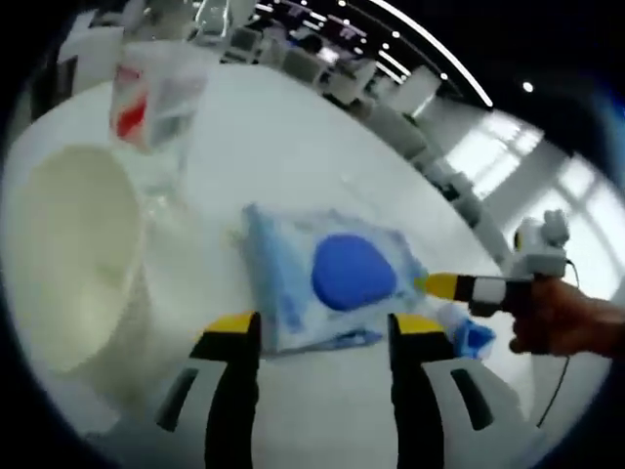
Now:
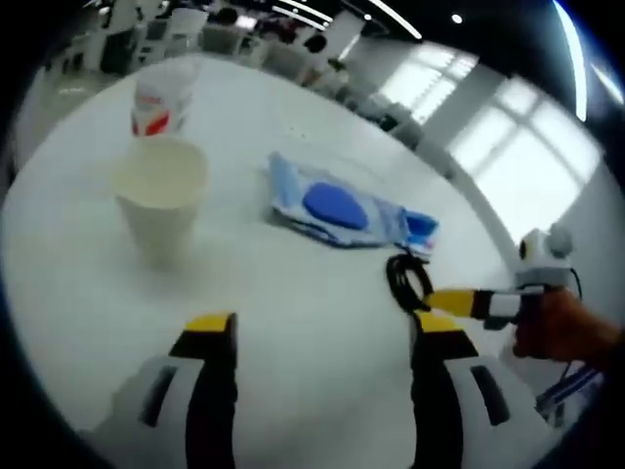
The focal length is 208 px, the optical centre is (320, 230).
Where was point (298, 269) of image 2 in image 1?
[298, 384]
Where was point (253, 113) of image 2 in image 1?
[311, 154]
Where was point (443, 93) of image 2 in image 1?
[507, 169]
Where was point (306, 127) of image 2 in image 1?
[368, 185]
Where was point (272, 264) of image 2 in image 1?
[265, 372]
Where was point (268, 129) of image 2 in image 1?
[322, 178]
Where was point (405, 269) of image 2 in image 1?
hidden
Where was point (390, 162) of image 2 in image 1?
[448, 243]
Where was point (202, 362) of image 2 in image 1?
on the gripper
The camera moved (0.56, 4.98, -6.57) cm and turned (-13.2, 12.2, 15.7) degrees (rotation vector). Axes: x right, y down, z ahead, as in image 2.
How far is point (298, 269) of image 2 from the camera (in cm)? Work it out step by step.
Match in image 1: (298, 384)
Lens distortion: too large to triangulate
Estimated depth ~ 21.1 cm
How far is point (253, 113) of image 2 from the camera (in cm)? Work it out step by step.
Match in image 1: (311, 154)
Lens distortion: too large to triangulate
Estimated depth ~ 37.1 cm
